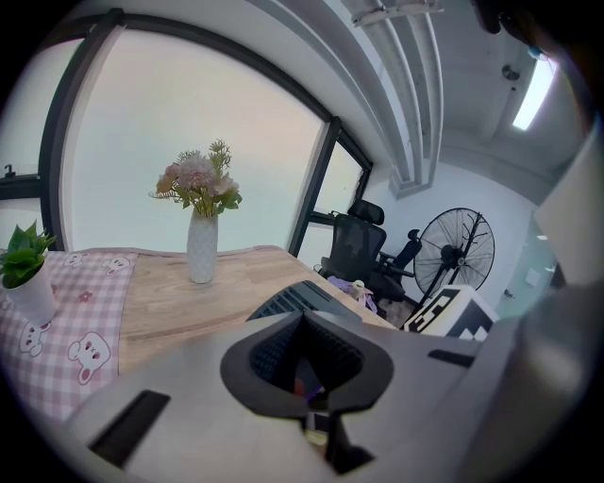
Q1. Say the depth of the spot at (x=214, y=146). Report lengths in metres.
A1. I'd say 0.242 metres.

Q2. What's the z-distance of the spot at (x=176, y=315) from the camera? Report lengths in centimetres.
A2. The depth is 20.9 centimetres.

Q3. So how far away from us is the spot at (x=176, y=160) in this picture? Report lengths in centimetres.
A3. I'd say 22.0 centimetres.

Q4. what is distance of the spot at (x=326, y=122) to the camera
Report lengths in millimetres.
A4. Close to 1006 millimetres.

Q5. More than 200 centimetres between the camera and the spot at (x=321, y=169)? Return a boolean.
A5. False

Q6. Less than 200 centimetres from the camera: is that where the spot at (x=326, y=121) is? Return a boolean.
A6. True

